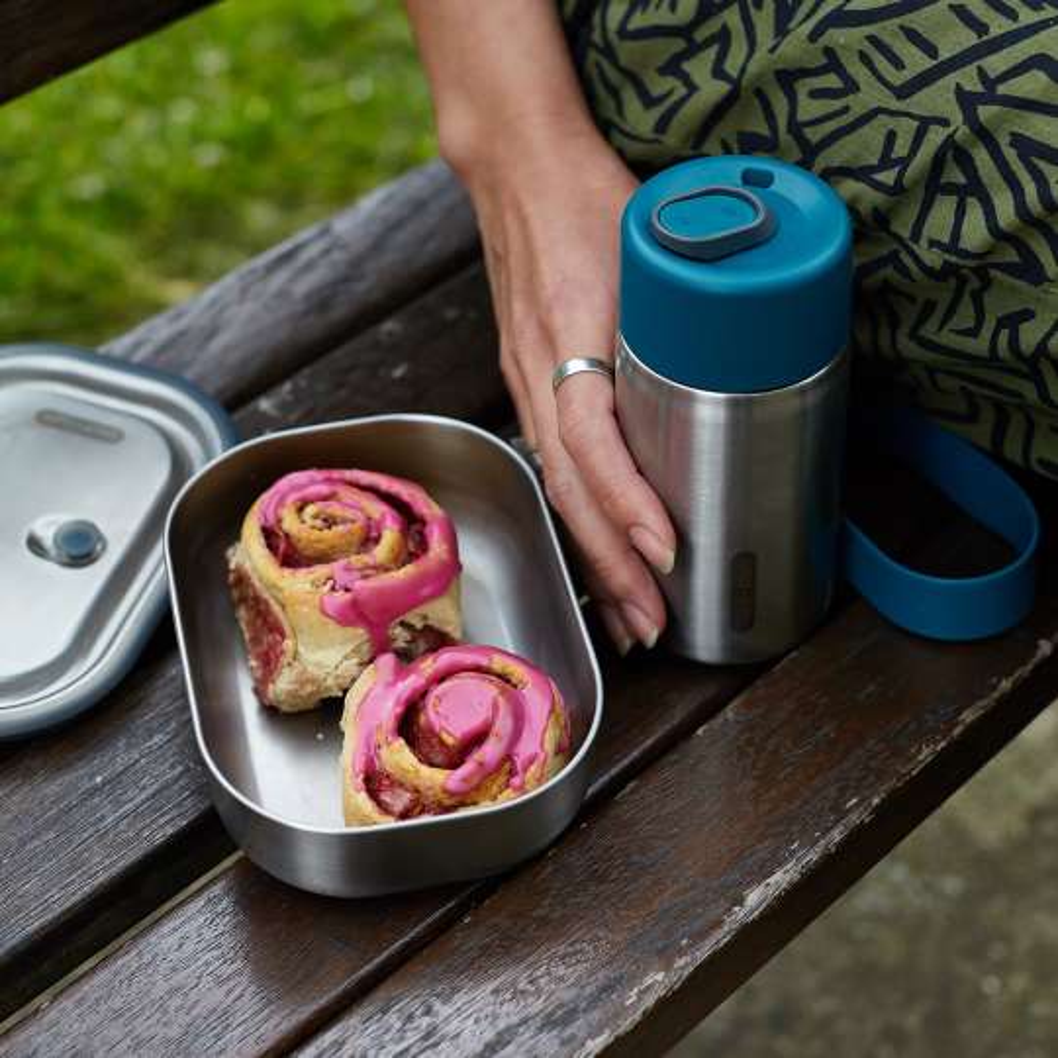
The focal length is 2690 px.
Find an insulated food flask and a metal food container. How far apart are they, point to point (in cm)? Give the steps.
Insulated food flask: at (741, 394), depth: about 84.0 cm
Metal food container: at (306, 745), depth: about 89.7 cm
Gap in the image plane: about 18.1 cm
Depth gap = 89.7 - 84.0 = 5.7 cm
Straight-line distance = sqrt(gap in the image plane^2 + depth gap^2) = sqrt(18.1^2 + 5.7^2) = 19.0 cm
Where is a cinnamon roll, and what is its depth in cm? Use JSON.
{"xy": [339, 580], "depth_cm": 88.6}
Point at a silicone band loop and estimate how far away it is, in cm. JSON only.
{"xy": [980, 504], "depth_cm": 96.6}
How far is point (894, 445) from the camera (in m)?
0.991
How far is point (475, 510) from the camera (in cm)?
96.3
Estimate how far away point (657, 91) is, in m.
0.948
